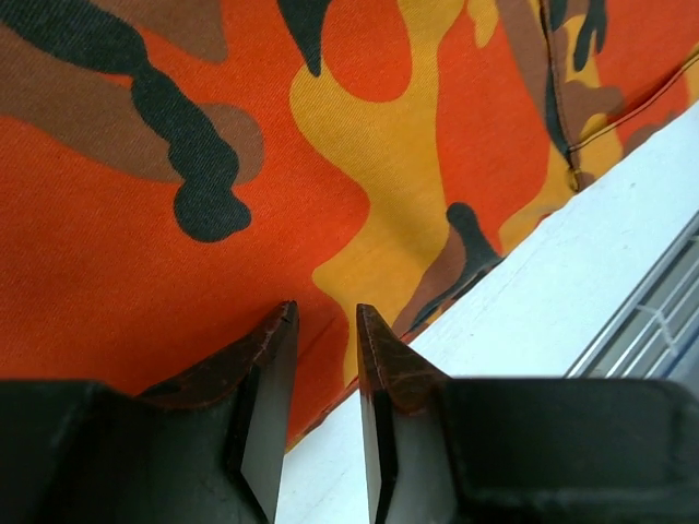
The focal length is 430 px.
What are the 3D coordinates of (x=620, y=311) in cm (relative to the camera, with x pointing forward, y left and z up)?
(27.0, -17.8, -2.9)

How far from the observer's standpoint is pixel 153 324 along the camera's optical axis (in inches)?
5.15

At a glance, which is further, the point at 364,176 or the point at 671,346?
the point at 671,346

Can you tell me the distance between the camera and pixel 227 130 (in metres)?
0.13

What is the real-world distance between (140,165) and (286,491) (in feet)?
0.46

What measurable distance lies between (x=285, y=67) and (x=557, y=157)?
5.23 inches

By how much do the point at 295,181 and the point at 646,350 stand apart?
0.979ft

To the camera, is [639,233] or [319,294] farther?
[639,233]

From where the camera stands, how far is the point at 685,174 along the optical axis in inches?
10.17

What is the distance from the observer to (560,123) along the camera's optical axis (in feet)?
0.61

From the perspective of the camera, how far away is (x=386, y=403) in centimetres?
6.6

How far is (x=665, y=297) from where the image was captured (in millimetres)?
298

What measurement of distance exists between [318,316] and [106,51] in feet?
0.33

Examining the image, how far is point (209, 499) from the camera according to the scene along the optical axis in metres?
0.07

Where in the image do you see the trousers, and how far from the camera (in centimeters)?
[163, 273], 12.8 centimeters

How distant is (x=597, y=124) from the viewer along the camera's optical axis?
200 millimetres

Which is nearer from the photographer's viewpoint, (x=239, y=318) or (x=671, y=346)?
(x=239, y=318)

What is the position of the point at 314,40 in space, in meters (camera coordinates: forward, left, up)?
(0.129, 0.008, 0.068)
